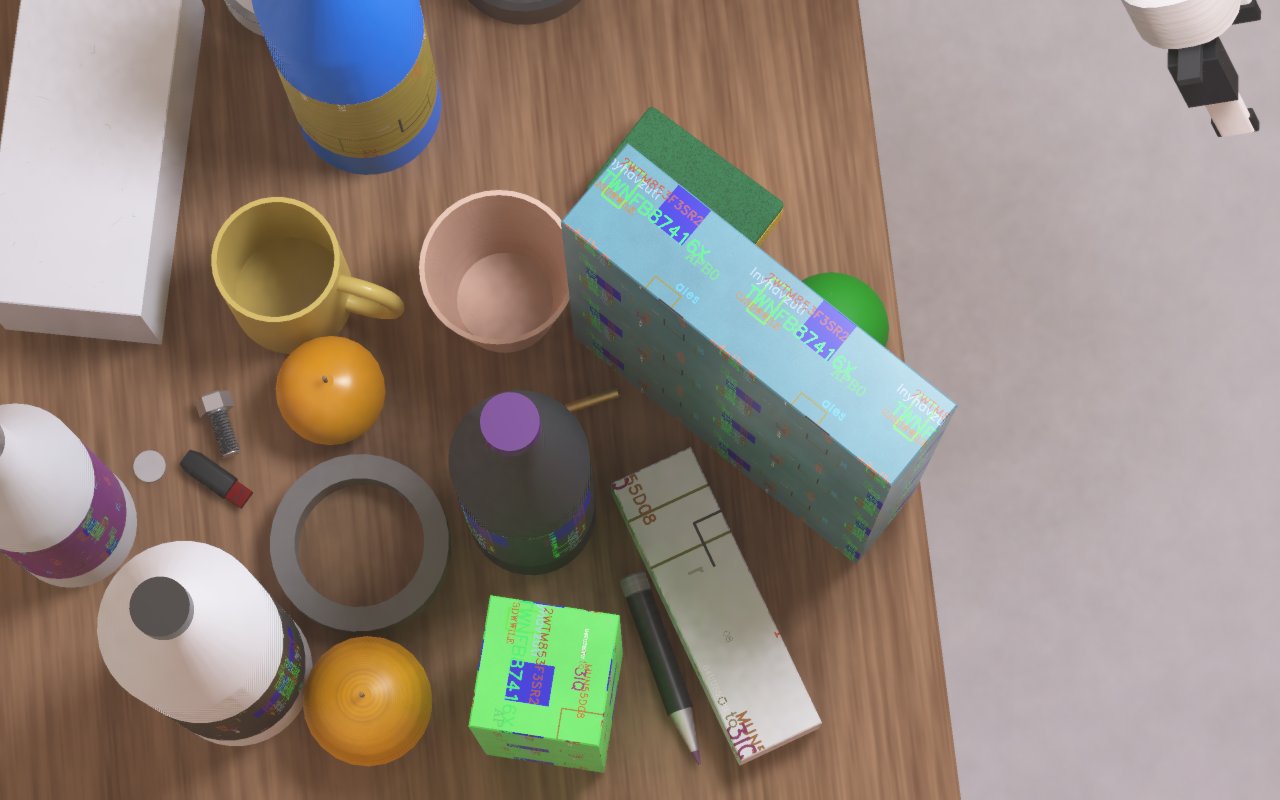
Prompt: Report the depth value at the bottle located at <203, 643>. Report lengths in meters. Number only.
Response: 1.65

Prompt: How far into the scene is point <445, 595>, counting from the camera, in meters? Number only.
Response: 1.93

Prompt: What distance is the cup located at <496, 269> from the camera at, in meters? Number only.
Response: 1.97

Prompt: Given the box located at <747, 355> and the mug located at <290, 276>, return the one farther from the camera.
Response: mug

